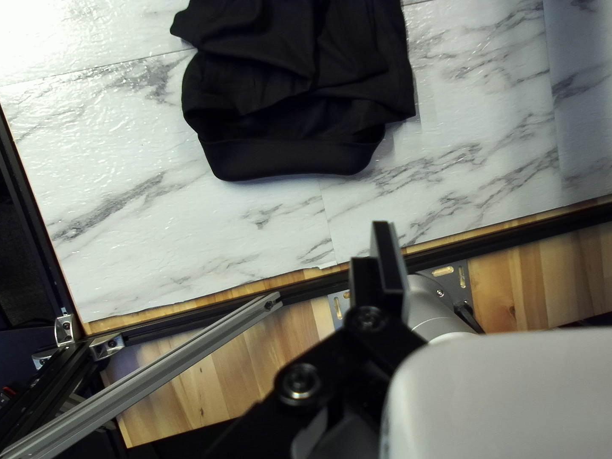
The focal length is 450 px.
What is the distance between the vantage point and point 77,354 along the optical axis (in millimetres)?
504

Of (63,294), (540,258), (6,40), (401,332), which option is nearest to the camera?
(401,332)

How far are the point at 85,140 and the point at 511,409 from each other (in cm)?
52.5

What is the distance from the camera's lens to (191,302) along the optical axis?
54.7 centimetres

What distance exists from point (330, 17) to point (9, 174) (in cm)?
38.5

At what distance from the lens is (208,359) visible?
22.40 inches

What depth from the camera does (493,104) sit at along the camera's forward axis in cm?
53.4

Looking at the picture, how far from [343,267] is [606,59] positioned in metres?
0.418

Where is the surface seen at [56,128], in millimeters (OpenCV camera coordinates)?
(-264, -108, 493)

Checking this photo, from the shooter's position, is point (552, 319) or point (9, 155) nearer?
point (9, 155)

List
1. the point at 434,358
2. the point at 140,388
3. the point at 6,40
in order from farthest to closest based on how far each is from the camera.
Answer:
1. the point at 6,40
2. the point at 140,388
3. the point at 434,358

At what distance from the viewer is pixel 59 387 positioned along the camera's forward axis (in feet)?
1.447

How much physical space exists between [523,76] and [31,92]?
55.3 centimetres

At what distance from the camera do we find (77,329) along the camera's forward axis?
1.768ft

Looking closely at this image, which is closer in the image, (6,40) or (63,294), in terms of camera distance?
(6,40)

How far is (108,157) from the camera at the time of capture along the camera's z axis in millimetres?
504

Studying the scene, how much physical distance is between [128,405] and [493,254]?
0.454 meters

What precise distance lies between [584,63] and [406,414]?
62.0 cm

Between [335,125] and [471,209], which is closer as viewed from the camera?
[335,125]

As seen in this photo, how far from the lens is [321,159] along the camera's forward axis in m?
0.496

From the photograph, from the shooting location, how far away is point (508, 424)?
0.061 metres

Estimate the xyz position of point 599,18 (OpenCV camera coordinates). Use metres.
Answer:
(0.358, -0.258, 0.527)

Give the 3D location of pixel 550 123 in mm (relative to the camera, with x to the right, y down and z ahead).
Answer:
(307, -134, 546)
